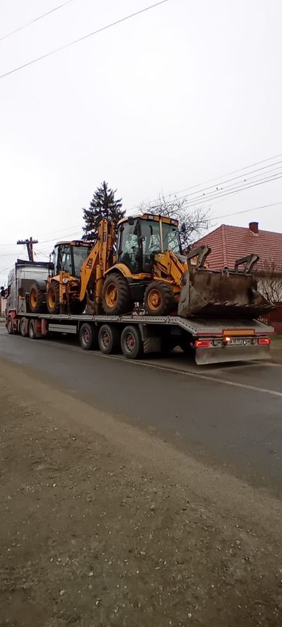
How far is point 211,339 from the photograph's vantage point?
875 centimetres

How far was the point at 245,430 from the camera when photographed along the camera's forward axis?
465 centimetres

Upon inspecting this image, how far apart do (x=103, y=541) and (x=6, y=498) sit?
99 centimetres

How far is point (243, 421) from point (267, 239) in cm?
2480

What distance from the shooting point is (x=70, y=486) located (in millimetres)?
3254

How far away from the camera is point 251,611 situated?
6.37 ft

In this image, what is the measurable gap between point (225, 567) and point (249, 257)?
9.05 m

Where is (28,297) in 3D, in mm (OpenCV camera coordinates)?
(-5337, -760, 18437)

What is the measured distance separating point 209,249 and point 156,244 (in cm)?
258

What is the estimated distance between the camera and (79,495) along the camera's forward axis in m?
3.11

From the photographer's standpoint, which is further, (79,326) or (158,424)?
(79,326)

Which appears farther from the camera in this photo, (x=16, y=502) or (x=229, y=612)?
(x=16, y=502)

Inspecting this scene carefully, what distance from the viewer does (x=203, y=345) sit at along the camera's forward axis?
8653mm

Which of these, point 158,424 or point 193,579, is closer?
point 193,579

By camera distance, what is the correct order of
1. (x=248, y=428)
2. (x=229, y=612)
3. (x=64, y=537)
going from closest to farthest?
(x=229, y=612) < (x=64, y=537) < (x=248, y=428)

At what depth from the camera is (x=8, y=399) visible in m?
6.17

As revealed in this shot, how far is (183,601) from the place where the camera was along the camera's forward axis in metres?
2.00

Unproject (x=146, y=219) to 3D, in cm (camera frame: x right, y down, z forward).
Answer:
(16, -271, 1121)

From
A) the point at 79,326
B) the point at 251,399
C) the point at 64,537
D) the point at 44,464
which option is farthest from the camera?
the point at 79,326

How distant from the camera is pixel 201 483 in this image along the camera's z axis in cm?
334

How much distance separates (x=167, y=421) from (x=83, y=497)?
2167 mm

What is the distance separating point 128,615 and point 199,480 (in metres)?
1.58

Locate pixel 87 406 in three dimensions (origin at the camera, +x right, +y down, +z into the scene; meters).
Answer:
(-0.79, 1.37, 5.73)
